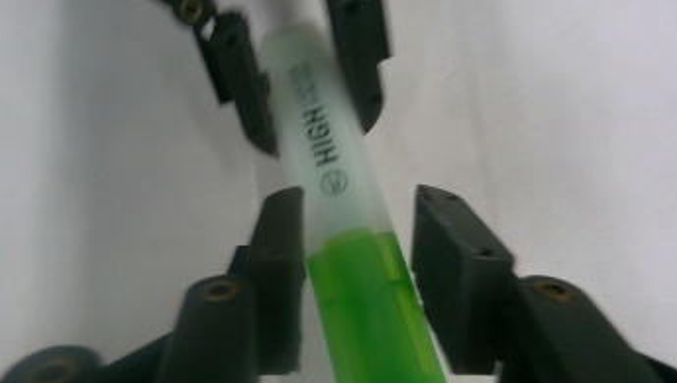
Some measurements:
The depth of the point at (250, 122) is 11.4 cm.
The camera depth at the point at (375, 38) is 11.6 cm.
From where the picture was taken, the point at (57, 179) is about 14.9 cm away.
The range from the camera to the point at (603, 6) is 19.6 cm.
The distance of the point at (603, 6) from the point at (375, 38) is about 14.1 cm.
In camera coordinates, the point at (106, 103) has a depth of 15.9 cm.
